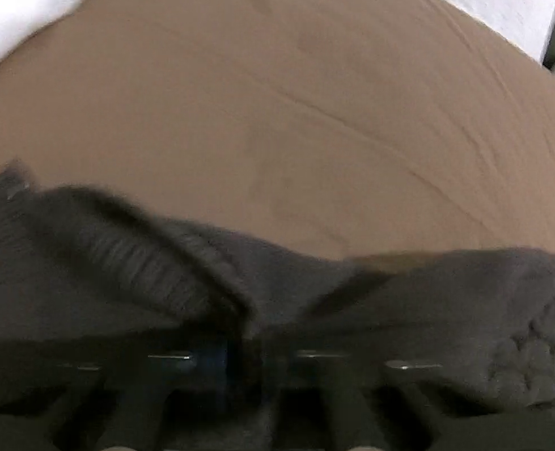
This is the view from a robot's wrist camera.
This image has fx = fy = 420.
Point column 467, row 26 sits 0.515 m from the camera.
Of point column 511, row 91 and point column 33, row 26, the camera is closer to point column 33, row 26.
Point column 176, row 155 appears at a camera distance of 0.204 m.
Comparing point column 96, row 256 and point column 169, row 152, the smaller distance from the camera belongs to point column 96, row 256.
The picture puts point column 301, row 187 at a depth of 0.219 m.
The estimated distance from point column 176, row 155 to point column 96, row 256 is 0.078 m.
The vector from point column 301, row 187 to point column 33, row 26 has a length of 0.197 m.
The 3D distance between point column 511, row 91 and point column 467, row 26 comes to 0.144 m.
